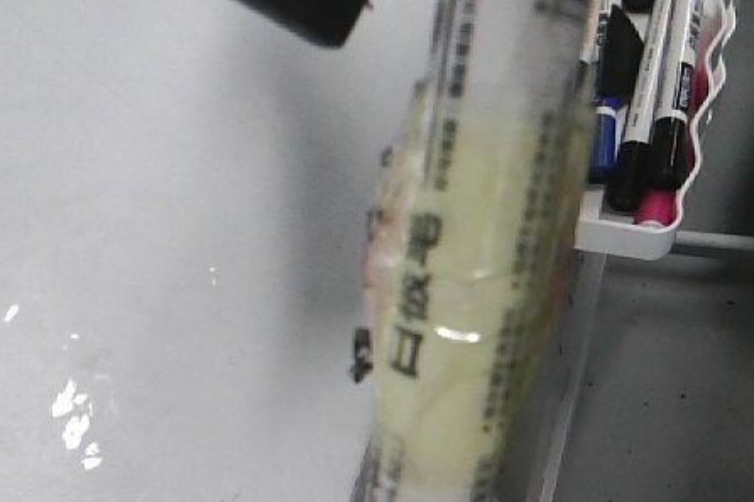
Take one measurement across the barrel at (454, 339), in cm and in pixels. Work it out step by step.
True span ≈ 1.8 cm
Edge pixels: (370, 319), (534, 358)
Apparent span = √((534 - 370)² + (358 - 319)²) = 169 px
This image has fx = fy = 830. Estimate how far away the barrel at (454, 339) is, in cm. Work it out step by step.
Depth = focal length × true span / apparent span = 830 × 1.8 / 169 = 8.8 cm
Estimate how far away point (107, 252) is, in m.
0.172
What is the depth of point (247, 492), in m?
0.179
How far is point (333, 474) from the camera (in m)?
0.190
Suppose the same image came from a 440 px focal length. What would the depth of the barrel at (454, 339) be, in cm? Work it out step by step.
Depth = focal length × true span / apparent span = 440 × 1.8 / 169 = 4.7 cm
